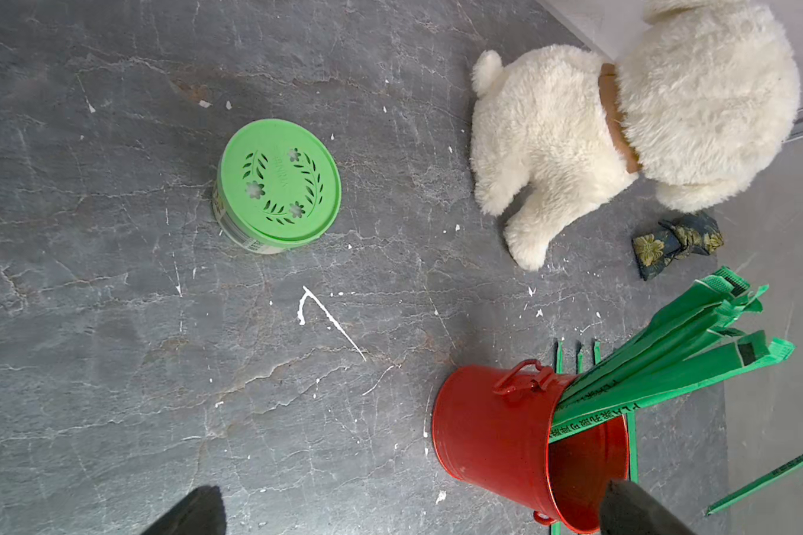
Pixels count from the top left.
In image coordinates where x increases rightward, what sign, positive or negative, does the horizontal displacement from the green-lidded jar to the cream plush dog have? positive
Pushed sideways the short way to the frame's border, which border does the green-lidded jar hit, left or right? left
